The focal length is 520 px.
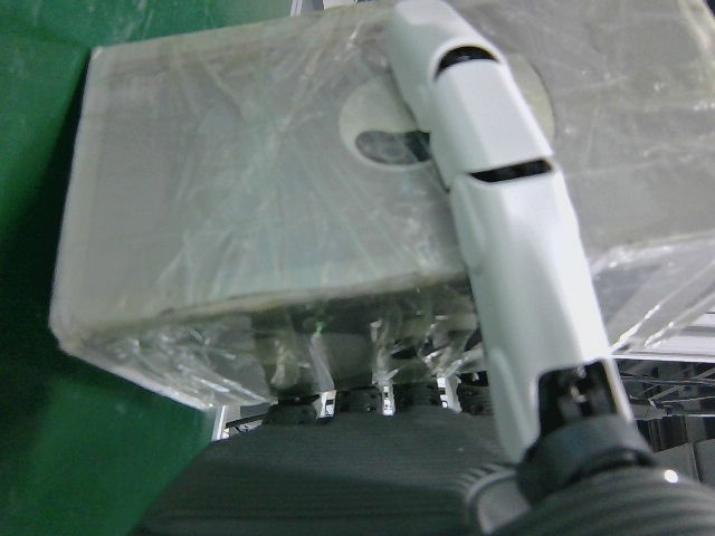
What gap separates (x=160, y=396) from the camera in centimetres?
17.3

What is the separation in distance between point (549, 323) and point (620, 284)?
3.2cm

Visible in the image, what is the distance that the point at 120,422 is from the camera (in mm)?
149

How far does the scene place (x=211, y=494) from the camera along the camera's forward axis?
0.08m

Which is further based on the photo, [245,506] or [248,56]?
[248,56]

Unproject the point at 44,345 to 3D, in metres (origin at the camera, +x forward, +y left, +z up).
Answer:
(0.109, 0.066, -0.016)

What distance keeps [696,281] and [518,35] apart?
0.197 ft

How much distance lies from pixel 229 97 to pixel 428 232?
0.05 m

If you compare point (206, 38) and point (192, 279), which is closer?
point (192, 279)

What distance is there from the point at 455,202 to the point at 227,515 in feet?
0.19

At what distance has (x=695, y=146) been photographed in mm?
91

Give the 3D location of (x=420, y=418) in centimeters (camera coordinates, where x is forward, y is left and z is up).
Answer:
(10.4, -1.2, -3.0)

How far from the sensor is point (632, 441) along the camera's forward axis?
0.07 m

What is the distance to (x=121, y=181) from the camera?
9.4 centimetres

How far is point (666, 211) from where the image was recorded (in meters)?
0.09

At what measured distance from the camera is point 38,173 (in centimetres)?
10.3

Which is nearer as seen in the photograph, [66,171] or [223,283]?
[223,283]

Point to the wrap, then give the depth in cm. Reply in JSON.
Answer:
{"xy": [397, 231], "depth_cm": 8.6}
